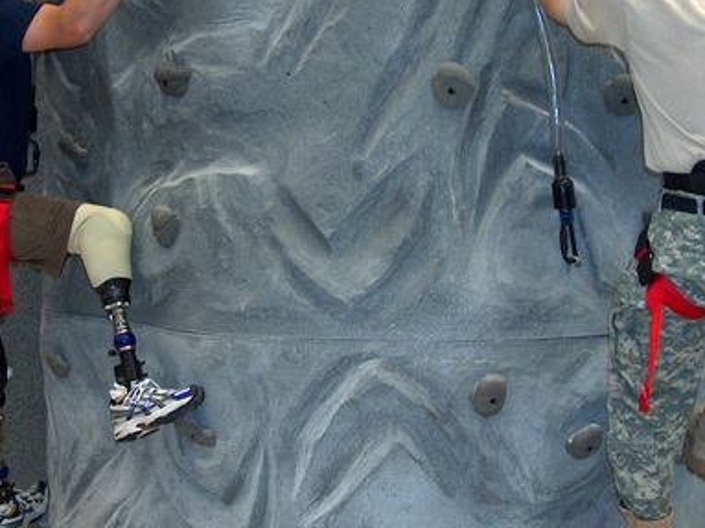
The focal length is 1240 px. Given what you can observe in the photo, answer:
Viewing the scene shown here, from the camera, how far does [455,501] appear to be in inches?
102

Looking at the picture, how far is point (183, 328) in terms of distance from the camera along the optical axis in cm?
272

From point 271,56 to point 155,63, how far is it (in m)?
0.31

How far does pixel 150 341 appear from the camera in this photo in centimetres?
278

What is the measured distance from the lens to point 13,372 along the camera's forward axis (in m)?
3.94

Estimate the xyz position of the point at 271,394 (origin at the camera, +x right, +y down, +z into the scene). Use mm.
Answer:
(-172, 277, 2623)

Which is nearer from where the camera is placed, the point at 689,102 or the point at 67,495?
the point at 689,102

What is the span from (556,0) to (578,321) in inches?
26.4

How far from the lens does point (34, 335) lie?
3917 millimetres

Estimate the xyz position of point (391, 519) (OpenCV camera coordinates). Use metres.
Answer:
(0.08, 0.53, 2.58)

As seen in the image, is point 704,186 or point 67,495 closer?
point 704,186

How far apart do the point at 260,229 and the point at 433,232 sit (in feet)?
1.20

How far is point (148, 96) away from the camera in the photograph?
9.12 ft

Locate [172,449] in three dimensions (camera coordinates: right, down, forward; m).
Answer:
(-0.41, 0.42, 2.77)

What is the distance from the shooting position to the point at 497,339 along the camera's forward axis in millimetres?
2595

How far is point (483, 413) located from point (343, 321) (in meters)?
0.34

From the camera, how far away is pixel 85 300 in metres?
2.99

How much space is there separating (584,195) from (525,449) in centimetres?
55

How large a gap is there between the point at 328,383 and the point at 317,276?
0.74 ft

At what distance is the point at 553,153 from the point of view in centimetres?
264

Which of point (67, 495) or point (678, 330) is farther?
point (67, 495)
